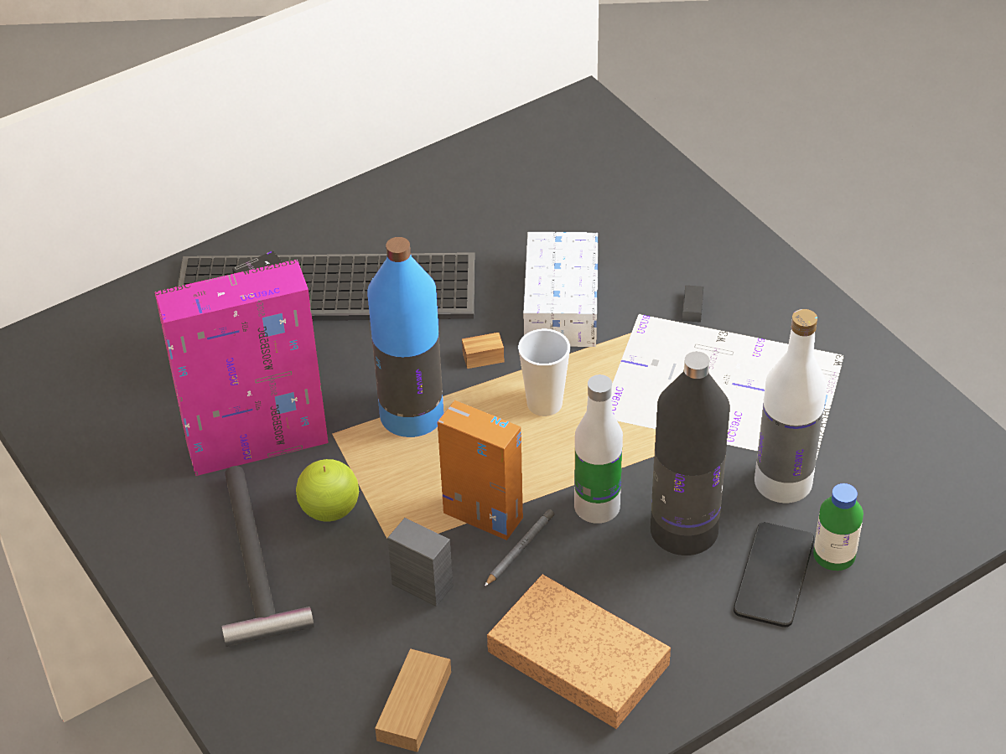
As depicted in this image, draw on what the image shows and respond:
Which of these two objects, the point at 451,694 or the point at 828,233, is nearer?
the point at 451,694

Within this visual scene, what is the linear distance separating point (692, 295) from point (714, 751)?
38.18 inches

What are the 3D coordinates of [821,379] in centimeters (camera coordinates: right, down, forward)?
(39.5, 0.3, 233.6)

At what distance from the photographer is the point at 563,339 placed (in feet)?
8.29

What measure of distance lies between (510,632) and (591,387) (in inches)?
12.33

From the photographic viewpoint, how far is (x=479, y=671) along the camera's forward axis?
228.7cm

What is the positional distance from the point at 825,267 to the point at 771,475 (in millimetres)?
1784

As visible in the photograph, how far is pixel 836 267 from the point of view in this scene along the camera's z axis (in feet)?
13.58

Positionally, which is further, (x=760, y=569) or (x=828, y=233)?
(x=828, y=233)

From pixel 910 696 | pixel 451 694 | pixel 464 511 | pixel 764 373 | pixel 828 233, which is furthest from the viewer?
pixel 828 233

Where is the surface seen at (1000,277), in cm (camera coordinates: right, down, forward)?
(108.4, -21.6, 410.7)

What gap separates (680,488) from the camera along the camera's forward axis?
2.31 m

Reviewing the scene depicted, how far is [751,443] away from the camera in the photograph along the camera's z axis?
2535 millimetres

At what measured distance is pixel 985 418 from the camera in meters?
2.56

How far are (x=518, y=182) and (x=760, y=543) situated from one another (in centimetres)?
79.1

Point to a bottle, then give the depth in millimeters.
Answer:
(406, 343), 2427 millimeters

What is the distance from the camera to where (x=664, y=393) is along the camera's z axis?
89.11 inches

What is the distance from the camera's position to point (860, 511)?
7.651ft
